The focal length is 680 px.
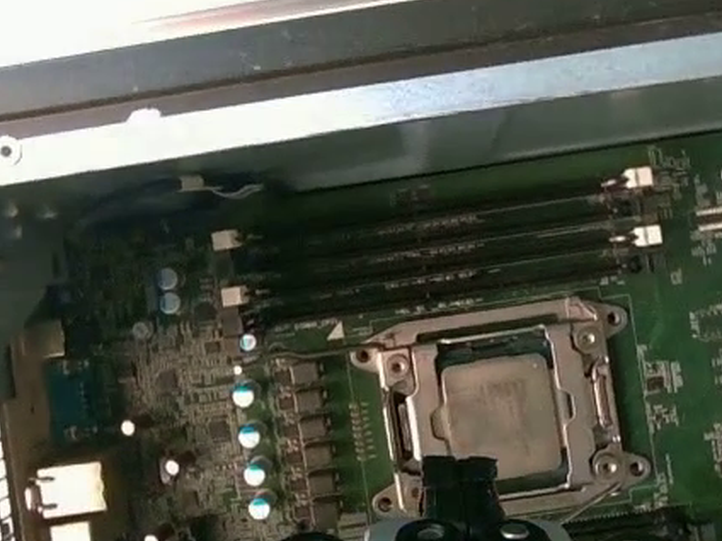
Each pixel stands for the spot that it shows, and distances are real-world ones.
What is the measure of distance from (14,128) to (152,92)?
0.91 inches

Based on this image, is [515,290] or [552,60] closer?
[552,60]

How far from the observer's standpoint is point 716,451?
24.3 centimetres

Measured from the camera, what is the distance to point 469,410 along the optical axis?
0.24m

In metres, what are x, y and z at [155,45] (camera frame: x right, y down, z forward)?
(-0.032, -0.035, 0.106)

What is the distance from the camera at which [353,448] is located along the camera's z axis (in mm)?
257

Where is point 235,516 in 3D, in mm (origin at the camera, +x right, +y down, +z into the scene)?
(-46, 92, 263)

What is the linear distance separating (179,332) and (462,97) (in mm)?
188

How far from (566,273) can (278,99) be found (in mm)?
167

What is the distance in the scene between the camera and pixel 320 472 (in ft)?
0.83

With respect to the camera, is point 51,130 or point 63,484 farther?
point 63,484

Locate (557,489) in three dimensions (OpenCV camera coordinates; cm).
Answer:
(7.1, 7.9, 24.4)

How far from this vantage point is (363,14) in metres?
0.10

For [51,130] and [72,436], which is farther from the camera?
[72,436]

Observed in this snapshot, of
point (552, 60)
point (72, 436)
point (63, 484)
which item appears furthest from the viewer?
point (72, 436)

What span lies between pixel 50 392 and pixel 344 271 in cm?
11.5

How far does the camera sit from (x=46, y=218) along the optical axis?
21.3 cm

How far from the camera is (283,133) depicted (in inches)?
4.17

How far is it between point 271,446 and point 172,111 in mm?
178

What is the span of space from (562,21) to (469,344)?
16.3 centimetres

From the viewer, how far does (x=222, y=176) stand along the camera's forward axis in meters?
0.23

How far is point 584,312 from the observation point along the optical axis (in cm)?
24.4

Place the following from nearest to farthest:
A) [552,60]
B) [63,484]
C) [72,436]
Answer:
[552,60], [63,484], [72,436]
